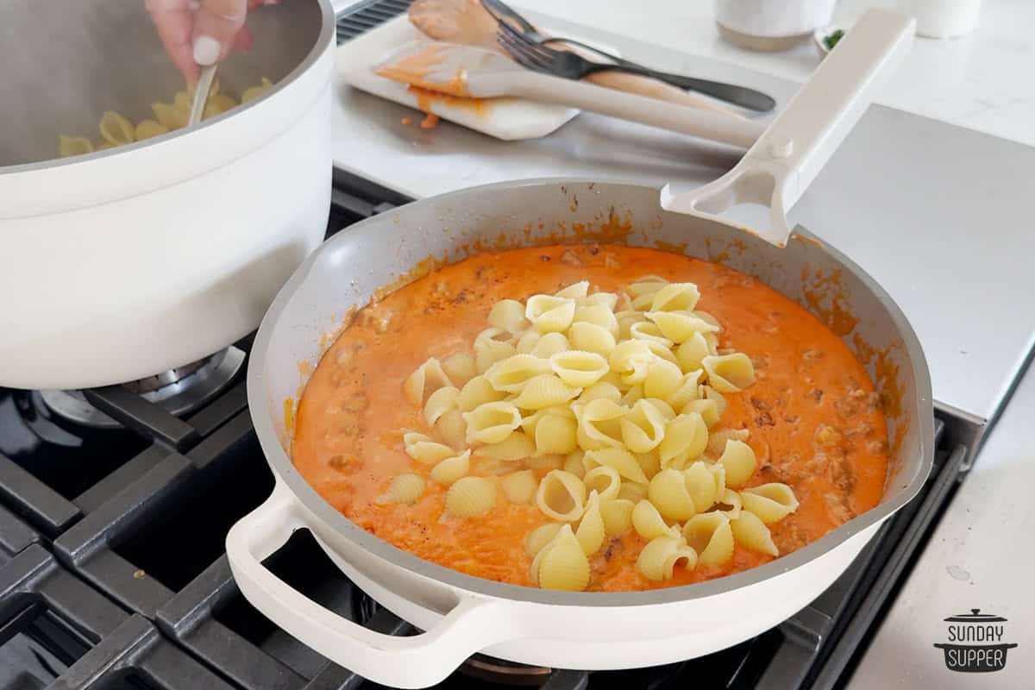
- From point column 477, row 262, how far is the gray pan interior near column 564, row 222 (m)?
- 0.048 m
- How far is the cooked pasta shell pile near column 595, row 431 from me, looking through this camera (m)?
- 0.624 m
- How far into the scene is the pot rim near column 553, row 596, counting from the camera (m)?
- 0.519 m
- Which object has the greater depth, point column 208, row 5 or the pasta shell near column 544, row 392?
- Point column 208, row 5
- Is it point column 672, row 486 or the gray pan interior near column 564, row 222 that's farther from the camera?
- The gray pan interior near column 564, row 222
- Say the depth of point column 477, row 262. Report lengths in m.
- 0.742 m
- I want to know how far point column 89, row 426 is from the camera. Report lengths in m.
- 0.724 m
